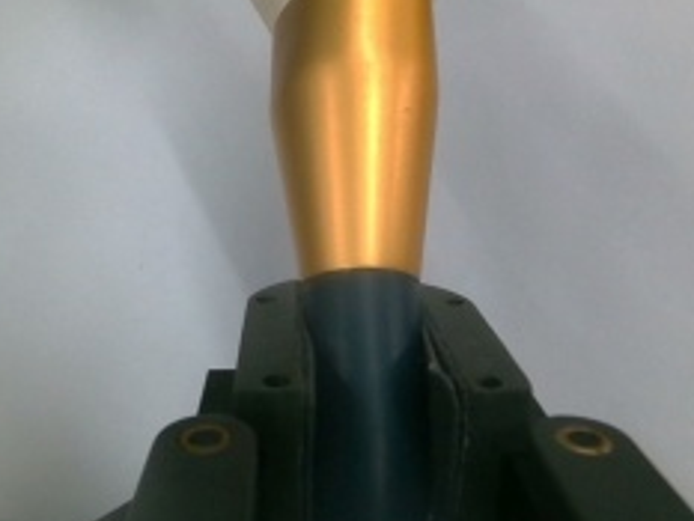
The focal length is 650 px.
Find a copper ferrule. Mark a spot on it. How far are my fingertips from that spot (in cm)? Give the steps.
Where the fingertips would meet: pixel (348, 334), depth ≈ 11.2 cm
Copper ferrule: pixel (352, 52), depth ≈ 7.8 cm
Ahead = object depth - fingertip depth = 7.8 - 11.2 = -3.4 cm
Right of the fingertips ≈ -0.2 cm
Down from the fingertips ≈ -3.6 cm
Total distance = sqrt(ahead^2 + right^2 + down^2) = sqrt((-3.4)^2 + (-0.2)^2 + (-3.6)^2) = 5.0 cm
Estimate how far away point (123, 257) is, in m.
0.17
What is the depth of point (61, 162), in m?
0.18
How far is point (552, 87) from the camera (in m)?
0.18
